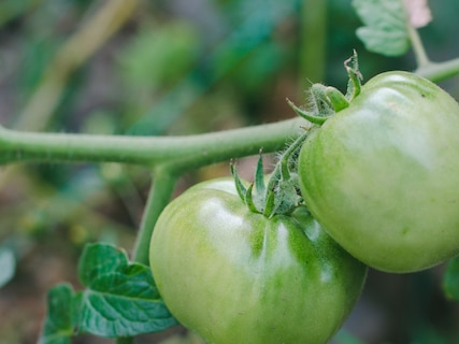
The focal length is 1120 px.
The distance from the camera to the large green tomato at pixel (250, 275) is 35.1 centimeters.
